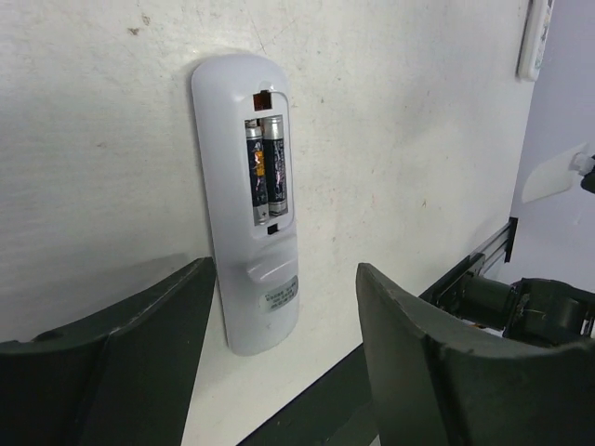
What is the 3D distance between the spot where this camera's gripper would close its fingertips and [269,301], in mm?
32

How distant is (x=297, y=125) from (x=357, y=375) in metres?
0.22

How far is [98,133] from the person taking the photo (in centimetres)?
12.2

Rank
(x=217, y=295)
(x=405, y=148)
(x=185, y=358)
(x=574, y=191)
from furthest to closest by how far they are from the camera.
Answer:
1. (x=574, y=191)
2. (x=405, y=148)
3. (x=217, y=295)
4. (x=185, y=358)

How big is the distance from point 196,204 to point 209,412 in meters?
0.11

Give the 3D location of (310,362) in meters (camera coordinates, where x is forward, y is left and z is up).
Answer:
(0.256, -0.011, -0.095)

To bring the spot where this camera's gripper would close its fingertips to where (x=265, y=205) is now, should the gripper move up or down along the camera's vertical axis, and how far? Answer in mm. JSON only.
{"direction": "up", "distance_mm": 26}

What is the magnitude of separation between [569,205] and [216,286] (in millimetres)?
705

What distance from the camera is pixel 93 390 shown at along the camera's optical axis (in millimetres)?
64

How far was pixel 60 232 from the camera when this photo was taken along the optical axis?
0.392 feet

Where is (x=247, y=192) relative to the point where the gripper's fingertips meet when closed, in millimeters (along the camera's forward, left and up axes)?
(4, 15, 31)

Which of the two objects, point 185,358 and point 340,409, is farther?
point 340,409

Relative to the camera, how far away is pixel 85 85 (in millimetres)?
116

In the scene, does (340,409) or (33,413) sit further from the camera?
(340,409)

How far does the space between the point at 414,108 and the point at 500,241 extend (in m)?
0.48

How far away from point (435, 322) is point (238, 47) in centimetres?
13.5

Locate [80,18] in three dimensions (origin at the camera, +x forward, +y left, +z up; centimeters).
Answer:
(11.1, 6.6, 6.4)

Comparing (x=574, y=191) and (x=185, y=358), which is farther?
(x=574, y=191)

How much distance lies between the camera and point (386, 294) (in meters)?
0.11

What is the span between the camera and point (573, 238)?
649mm

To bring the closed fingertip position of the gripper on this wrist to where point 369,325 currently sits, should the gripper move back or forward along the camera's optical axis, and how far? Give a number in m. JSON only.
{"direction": "back", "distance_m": 0.029}

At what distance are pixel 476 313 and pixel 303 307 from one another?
1.105ft

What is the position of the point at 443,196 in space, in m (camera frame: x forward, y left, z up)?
(0.388, -0.158, 0.033)

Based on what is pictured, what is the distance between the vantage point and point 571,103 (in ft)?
1.99

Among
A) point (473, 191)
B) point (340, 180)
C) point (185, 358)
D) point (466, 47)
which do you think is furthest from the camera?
point (473, 191)

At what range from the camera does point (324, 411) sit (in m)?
0.28

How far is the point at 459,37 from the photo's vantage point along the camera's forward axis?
0.33m
